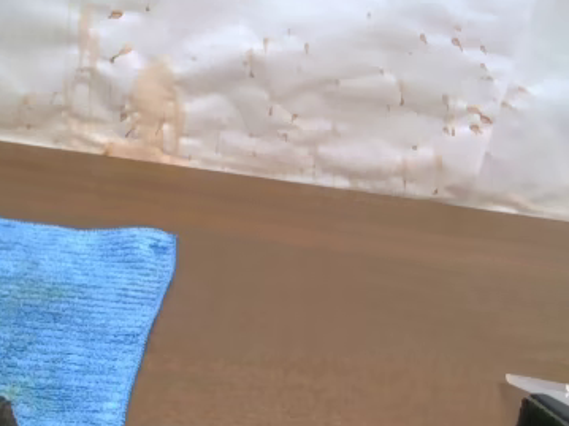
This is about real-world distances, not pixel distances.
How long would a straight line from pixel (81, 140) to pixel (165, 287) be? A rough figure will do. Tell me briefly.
Just about 29 cm.

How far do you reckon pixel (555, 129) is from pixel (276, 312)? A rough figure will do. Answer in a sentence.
My estimate is 42 cm.

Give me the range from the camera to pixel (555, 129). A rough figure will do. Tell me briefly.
Depth: 62 cm.

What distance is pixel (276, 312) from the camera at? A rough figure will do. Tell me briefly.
Maybe 40 cm.

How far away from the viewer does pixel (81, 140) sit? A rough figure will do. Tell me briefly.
Looks like 60 cm.

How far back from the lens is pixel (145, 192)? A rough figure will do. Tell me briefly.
54 cm.

